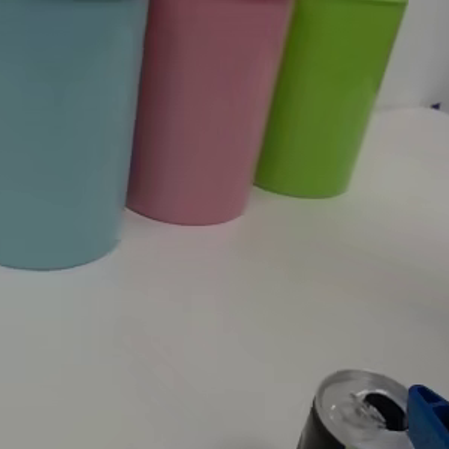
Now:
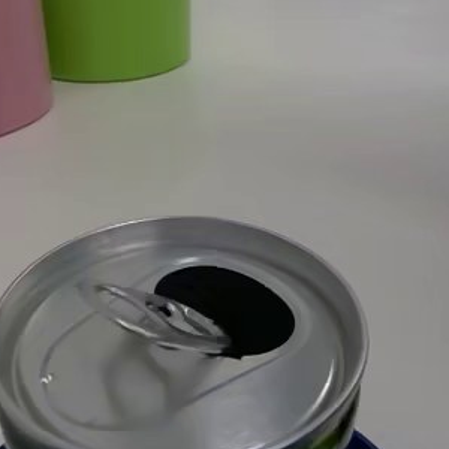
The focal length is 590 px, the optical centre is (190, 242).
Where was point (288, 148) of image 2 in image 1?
[409, 291]
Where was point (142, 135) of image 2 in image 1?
[311, 251]
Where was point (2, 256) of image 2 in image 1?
[222, 319]
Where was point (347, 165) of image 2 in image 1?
[447, 316]
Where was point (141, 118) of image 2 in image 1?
[310, 236]
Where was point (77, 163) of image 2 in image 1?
[266, 262]
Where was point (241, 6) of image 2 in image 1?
[398, 141]
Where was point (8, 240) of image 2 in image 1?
[224, 309]
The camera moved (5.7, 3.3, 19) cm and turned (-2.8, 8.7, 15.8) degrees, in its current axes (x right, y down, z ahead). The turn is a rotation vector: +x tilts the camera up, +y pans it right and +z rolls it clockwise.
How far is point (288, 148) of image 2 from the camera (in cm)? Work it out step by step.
Match in image 1: (409, 291)
Lens distortion: small
With the camera's turn undone = (409, 291) rotated by (2.8, -8.7, -15.8) degrees = (314, 214)
Parallax in y = 214 - 148 = 66 px
Pixels from centre = 214 - 242 = -28 px
Depth = (focal length * move down - pixels from centre * move ahead) / parallax = (590 * 3.3 - (-28) * 19) / 66 = (1947 - (-532)) / 66 = 2479 / 66 = 37.6 cm
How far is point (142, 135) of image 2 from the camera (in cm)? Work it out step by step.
Match in image 1: (311, 251)
Lens distortion: small
With the camera's turn undone = (311, 251) rotated by (2.8, -8.7, -15.8) degrees = (215, 202)
Parallax in x = 215 - 142 = 73 px
Pixels from centre = 215 - 190 = 25 px
Depth = (focal length * move right - pixels from centre * move ahead) / parallax = (590 * 5.7 - 25 * 19) / 73 = (3363 - 475) / 73 = 2888 / 73 = 39.6 cm
